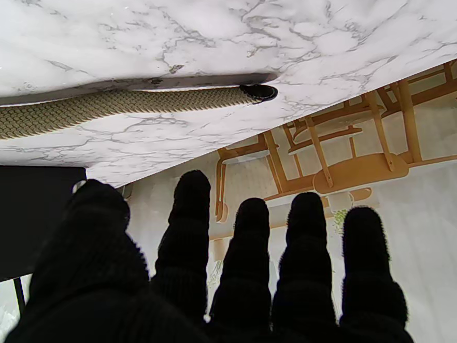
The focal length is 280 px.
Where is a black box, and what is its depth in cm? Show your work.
Location: (2, 201)
Endpoints: (9, 166), (21, 275)
Span in pixels = √((21 − 9)² + (275 − 166)²) = 110 px
Actual span ≈ 14.3 cm
Depth = focal length × actual span / span in pixels = 280 × 14.3 / 110 = 36.4 cm
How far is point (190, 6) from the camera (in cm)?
16.6
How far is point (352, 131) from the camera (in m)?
0.583
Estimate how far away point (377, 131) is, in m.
0.565
